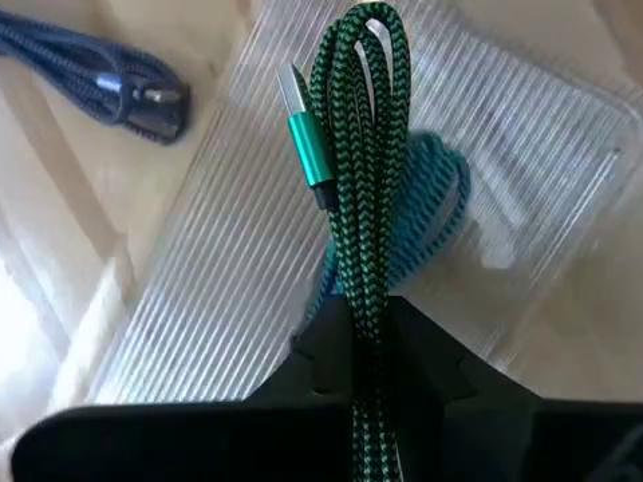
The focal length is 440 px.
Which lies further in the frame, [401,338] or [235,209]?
[235,209]

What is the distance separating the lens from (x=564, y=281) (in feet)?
0.44

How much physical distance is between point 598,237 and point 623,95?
0.04 m

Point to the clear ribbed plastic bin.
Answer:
(551, 134)

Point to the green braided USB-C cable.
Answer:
(369,159)

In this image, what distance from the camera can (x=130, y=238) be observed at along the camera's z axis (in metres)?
0.17

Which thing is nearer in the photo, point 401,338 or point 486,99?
point 401,338

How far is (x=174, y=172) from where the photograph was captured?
6.33 inches

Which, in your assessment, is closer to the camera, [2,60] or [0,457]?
[2,60]

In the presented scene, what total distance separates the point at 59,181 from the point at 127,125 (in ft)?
0.13

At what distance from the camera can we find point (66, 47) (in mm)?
160

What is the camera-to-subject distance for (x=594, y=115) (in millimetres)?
125

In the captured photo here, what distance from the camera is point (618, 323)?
13.3 cm

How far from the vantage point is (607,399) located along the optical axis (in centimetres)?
13.6

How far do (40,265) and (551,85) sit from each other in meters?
0.20

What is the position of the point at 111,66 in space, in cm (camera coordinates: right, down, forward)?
(-7.4, -6.2, 15.6)

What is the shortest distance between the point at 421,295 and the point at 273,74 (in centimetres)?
8.9

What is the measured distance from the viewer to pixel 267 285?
0.16 m

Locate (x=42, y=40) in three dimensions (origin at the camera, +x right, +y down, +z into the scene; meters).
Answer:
(-0.102, -0.073, 0.161)
